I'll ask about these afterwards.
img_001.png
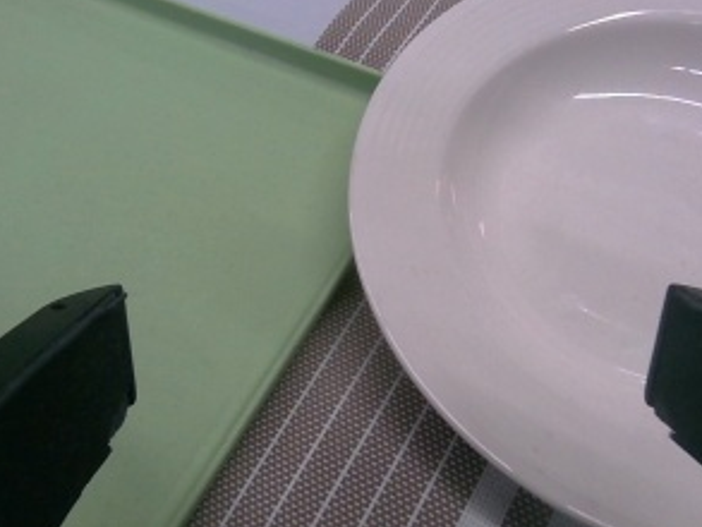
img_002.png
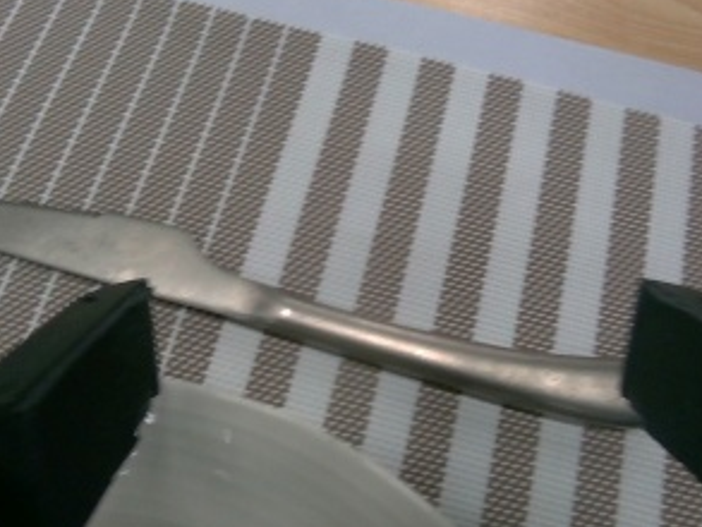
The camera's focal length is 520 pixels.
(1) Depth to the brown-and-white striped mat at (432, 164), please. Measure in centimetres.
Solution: The camera is 16.0 centimeters from the brown-and-white striped mat at (432, 164).
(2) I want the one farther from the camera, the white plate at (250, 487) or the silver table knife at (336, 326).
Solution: The silver table knife, I'd say.
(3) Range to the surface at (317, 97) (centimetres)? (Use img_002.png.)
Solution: Close to 16.5 centimeters.
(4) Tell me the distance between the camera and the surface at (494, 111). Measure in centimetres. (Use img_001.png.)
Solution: I'd say 19.6 centimeters.
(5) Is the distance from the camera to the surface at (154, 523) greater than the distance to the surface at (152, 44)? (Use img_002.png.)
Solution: Nope.
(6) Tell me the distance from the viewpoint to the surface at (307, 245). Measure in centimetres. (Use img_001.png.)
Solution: About 20.4 centimeters from the camera.
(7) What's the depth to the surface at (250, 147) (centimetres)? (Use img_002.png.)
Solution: 15.8 centimeters, roughly.
